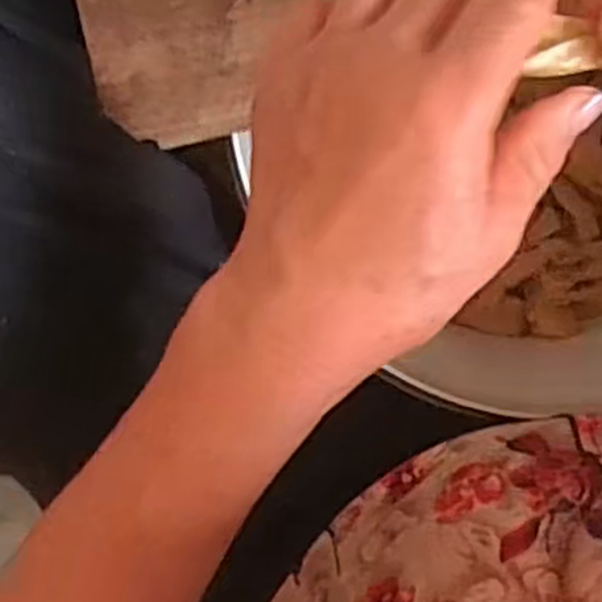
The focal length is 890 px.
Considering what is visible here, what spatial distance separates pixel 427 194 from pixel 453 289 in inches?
1.18

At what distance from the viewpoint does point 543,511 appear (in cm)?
30.0

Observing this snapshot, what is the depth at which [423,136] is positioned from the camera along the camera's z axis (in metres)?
0.238

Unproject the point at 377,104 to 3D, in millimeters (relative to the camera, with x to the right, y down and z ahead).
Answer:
(21, -54, 246)

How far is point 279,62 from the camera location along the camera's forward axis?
27.7cm

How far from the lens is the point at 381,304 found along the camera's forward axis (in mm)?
249

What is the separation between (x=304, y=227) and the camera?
0.827 ft

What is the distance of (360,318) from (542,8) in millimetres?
103

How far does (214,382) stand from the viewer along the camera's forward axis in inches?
10.27

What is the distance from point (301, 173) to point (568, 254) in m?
0.348

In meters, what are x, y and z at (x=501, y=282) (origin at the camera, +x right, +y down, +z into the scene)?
(0.134, -0.012, 0.587)

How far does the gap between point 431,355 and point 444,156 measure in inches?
11.65

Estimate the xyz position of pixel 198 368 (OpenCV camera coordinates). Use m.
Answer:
(-0.030, 0.020, 0.265)

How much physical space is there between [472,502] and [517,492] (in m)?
0.021

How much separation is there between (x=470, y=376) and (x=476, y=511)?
0.162 meters

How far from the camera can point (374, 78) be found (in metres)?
0.248

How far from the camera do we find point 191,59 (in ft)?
1.295

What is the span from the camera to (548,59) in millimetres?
274
